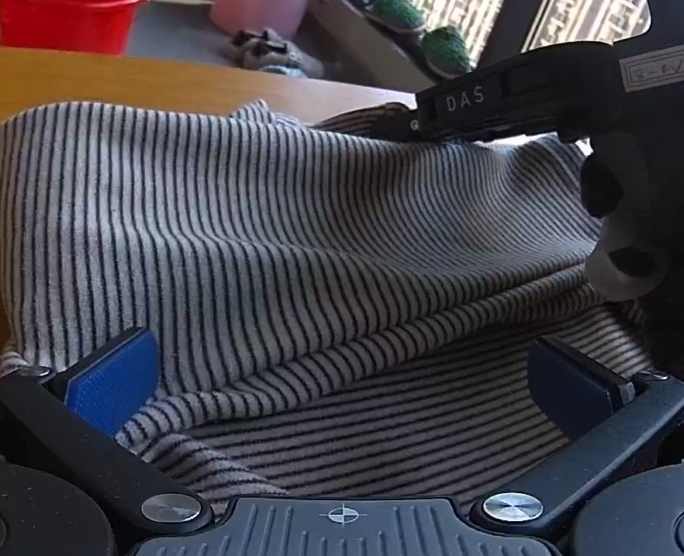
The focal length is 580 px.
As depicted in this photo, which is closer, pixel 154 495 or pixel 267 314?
pixel 154 495

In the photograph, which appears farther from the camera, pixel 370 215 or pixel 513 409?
pixel 370 215

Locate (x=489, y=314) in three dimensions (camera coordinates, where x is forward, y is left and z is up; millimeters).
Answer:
(187, -48, -13)

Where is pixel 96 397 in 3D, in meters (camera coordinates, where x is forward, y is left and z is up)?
(0.104, 0.047, -0.024)

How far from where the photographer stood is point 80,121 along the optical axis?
0.565 ft

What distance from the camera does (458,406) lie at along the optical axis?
0.17 meters

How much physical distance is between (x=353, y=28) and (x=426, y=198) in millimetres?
1778

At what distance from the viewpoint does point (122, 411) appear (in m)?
0.12

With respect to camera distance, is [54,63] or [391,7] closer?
[54,63]

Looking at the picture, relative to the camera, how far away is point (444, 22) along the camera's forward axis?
5.323 feet

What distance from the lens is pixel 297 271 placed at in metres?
0.17

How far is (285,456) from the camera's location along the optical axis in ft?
0.45

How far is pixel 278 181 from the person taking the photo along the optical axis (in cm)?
20.0

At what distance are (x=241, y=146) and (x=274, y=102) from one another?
14.6cm

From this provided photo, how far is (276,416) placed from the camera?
0.15 metres

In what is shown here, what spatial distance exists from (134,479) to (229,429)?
0.233 feet

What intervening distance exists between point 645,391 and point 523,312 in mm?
111

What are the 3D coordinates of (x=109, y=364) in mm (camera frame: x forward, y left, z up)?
(113, 48, -19)

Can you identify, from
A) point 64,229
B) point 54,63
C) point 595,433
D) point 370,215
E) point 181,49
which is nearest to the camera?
point 595,433

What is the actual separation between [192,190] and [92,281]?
51 millimetres

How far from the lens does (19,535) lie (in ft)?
0.18

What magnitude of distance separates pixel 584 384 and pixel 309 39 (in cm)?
204.7

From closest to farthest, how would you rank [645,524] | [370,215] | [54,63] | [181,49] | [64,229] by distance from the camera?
1. [645,524]
2. [64,229]
3. [370,215]
4. [54,63]
5. [181,49]
